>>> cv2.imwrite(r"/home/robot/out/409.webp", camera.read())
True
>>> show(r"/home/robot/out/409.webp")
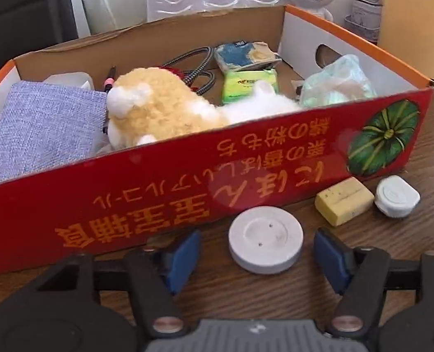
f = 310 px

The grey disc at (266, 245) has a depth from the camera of 0.158 m.
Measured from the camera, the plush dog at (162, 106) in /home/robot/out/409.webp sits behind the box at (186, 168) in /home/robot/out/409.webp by 0.025 m.
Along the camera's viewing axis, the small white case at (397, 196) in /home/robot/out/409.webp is 0.165 m out.
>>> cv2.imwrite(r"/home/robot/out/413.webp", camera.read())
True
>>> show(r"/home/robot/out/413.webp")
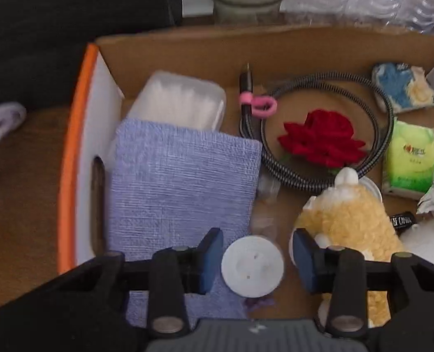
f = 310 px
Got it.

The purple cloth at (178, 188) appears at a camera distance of 0.181 m.
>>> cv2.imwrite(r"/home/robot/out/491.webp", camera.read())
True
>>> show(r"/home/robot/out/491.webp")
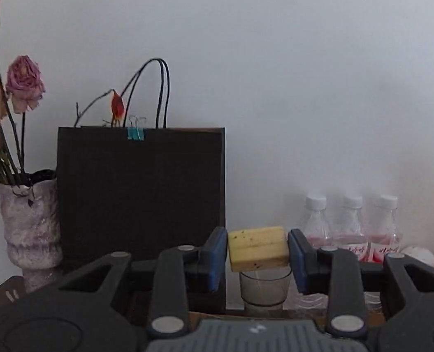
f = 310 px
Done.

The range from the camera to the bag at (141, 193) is 0.404 m.
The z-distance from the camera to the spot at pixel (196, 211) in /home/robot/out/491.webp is 0.393 m.
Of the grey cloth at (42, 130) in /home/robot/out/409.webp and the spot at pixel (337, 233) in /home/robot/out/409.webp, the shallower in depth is the spot at pixel (337, 233) in /home/robot/out/409.webp.
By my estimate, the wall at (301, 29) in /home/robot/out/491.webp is 0.444 m from the camera.
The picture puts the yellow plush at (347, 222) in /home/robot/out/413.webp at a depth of 0.147 m.
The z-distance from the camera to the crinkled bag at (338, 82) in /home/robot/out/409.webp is 0.183 m.
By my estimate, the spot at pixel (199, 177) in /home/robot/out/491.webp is 0.386 m from the camera.
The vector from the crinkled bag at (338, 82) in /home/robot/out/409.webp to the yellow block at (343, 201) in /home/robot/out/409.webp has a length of 0.078 m.
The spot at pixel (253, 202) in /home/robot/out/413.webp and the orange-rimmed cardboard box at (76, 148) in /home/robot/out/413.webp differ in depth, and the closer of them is the orange-rimmed cardboard box at (76, 148) in /home/robot/out/413.webp.
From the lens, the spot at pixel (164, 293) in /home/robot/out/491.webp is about 0.076 m away.
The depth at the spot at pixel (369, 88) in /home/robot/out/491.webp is 0.448 m.
